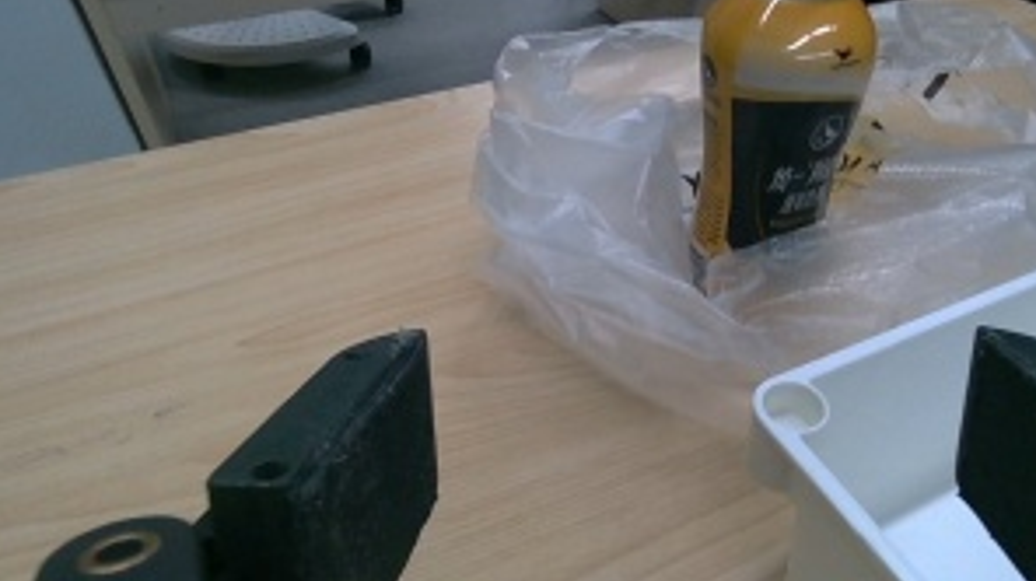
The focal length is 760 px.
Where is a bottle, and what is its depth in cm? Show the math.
Pixel: (785, 26)
Edges: (706, 98), (860, 104)
Size in pixels = sqrt((860 - 706)**2 + (104 - 98)**2) = 154 px
Physical size ~ 5.0 cm
Distance from the camera = focal length * physical size / size in pixels = 760 * 5.0 / 154 = 24.7 cm
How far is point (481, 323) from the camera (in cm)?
32.7
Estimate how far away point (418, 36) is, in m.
1.99
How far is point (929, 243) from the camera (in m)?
0.22
